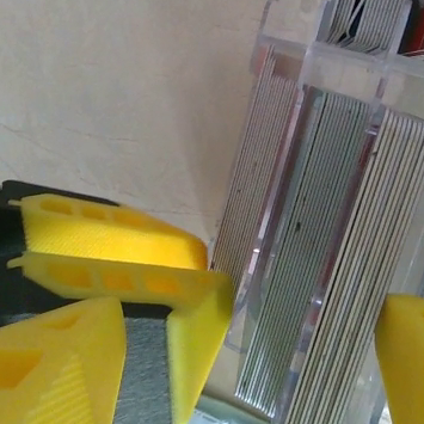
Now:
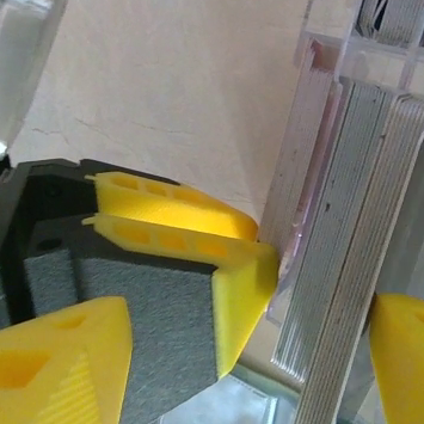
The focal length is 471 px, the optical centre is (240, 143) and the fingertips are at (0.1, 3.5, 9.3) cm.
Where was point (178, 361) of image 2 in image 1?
[128, 420]
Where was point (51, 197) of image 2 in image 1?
out of view
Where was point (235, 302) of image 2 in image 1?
[193, 346]
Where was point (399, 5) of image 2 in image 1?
[377, 9]
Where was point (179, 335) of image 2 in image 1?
[129, 390]
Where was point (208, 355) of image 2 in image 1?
[162, 409]
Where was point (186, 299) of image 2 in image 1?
[137, 349]
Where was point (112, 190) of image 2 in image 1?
[42, 218]
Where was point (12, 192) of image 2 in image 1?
out of view
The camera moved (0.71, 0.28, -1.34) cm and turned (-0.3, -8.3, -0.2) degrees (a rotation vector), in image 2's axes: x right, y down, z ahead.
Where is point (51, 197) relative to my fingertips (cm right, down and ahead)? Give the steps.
Match in image 1: out of view, so can't triangulate
Depth ≈ 15.5 cm
Right of the camera = (x − centre x) × depth ÷ focal length = (51 − 240) × 15.5 ÷ 471 = -6.2 cm
Down from the camera = (y − centre y) × depth ÷ focal length = (197 − 143) × 15.5 ÷ 471 = 1.8 cm
From the fingertips = (right, down, depth) − fingertips = (-6.2, 1.8, 15.5) − (0.1, 3.5, 9.3) = (-6.3, -1.7, 6.2) cm
Would the fingertips close on that exact spot? no
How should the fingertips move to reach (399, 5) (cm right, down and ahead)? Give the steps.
Match in image 1: (377, 9)
Lens distortion: small
With the camera's turn undone = (377, 9) rotated by (0.3, 8.3, 0.2) degrees = (456, -1)
Parallax in x = 456 − 399 = 57 px
Pixels from centre = 456 − 240 = 216 px
Depth = (focal length × move right − pixels from centre × move ahead) ÷ parallax = (471 × 0.71 − 216 × (-1.34)) ÷ 57 = (334.41 − (-289.44)) ÷ 57 = 623.85 ÷ 57 = 10.9 cm
Right of the camera = (x − centre x) × depth ÷ focal length = (399 − 240) × 10.9 ÷ 471 = 3.7 cm
Down from the camera = (y − centre y) × depth ÷ focal length = (5 − 143) × 10.9 ÷ 471 = -3.2 cm
From the fingertips = (right, down, depth) − fingertips = (3.7, -3.2, 10.9) − (0.1, 3.5, 9.3) = (3.6, -6.7, 1.6) cm
Would the fingertips close on that exact spot? no
